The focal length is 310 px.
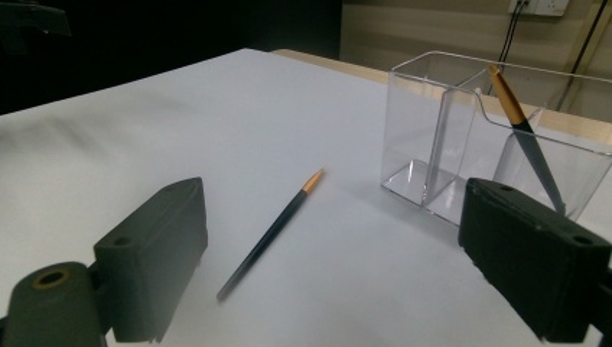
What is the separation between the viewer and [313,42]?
4.506 ft

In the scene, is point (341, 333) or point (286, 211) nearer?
point (341, 333)

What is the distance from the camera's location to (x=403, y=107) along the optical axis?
21.7 centimetres

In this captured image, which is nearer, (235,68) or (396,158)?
(396,158)

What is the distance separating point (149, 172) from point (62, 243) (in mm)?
95

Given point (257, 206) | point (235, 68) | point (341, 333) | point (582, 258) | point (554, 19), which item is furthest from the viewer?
point (554, 19)

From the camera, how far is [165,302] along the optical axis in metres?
0.068

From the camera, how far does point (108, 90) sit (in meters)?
0.514

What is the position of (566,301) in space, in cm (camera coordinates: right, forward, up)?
(5.4, 6.4, -2.6)

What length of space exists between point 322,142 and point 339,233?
0.437 ft

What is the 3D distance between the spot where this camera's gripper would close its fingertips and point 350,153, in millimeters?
208

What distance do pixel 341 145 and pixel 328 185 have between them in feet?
0.232

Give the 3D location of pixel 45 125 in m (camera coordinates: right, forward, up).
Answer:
(-0.350, 0.418, 0.064)

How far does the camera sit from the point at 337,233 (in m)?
0.228

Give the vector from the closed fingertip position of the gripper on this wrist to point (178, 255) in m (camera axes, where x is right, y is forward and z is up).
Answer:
(-0.039, -0.038, -0.013)

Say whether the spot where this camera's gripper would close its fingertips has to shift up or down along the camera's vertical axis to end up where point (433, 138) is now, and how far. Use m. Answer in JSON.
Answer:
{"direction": "up", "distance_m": 0.030}

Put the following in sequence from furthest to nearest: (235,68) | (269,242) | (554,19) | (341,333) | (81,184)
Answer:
(554,19) > (235,68) > (81,184) > (269,242) > (341,333)

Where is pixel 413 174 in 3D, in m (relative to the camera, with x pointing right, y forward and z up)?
(0.081, 0.236, -0.001)

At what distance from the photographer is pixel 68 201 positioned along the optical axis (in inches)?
11.01

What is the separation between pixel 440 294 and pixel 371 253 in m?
0.048

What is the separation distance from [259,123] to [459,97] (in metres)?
0.247

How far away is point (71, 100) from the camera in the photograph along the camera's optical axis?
19.26 inches

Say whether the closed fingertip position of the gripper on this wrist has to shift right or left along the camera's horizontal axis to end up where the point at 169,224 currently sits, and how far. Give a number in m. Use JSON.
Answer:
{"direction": "left", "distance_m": 0.039}

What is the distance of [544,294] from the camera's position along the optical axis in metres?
0.068

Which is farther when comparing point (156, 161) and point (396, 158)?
point (156, 161)

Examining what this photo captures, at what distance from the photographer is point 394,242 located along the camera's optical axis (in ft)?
0.715

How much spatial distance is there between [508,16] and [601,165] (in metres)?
1.373
